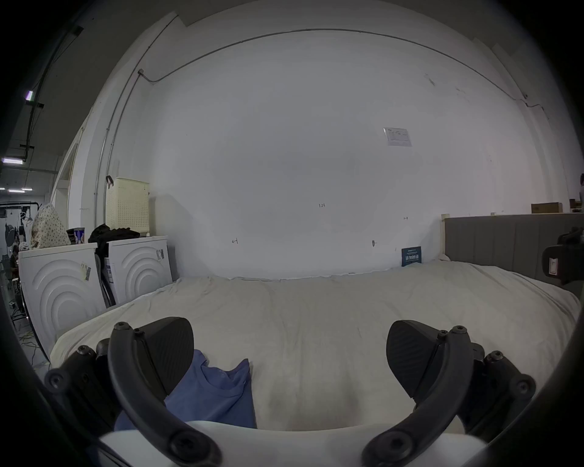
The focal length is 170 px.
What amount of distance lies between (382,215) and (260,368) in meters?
1.134

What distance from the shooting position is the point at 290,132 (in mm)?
1135

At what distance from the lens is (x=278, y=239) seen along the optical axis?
1182 millimetres

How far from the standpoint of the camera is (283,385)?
0.266 metres

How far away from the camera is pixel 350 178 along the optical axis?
110.8 centimetres

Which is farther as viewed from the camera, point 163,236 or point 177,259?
point 177,259

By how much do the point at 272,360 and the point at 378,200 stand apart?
3.687ft

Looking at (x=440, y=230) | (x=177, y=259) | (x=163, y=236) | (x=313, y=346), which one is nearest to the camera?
(x=313, y=346)

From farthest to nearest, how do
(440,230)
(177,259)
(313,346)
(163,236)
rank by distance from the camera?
(177,259)
(163,236)
(440,230)
(313,346)

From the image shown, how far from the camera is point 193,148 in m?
1.235

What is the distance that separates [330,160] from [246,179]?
61.2cm

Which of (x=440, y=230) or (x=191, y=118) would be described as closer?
(x=440, y=230)

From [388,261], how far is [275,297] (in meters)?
0.837

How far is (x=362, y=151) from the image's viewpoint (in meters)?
1.087

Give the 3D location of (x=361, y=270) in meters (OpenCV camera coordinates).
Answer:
(0.475, 0.247, 1.122)

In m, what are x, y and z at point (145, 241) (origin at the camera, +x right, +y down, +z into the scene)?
(-1.047, 0.048, 0.943)

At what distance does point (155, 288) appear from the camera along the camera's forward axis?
97.9 centimetres

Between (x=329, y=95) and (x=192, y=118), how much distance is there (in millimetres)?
1255

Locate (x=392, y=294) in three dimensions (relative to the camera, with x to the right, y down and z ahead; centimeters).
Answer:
(42.2, 25.4, 62.8)

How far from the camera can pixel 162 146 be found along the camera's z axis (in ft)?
4.200

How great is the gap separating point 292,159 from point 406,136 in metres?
0.940

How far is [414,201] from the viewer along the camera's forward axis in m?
1.057

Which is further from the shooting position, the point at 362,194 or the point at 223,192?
the point at 223,192
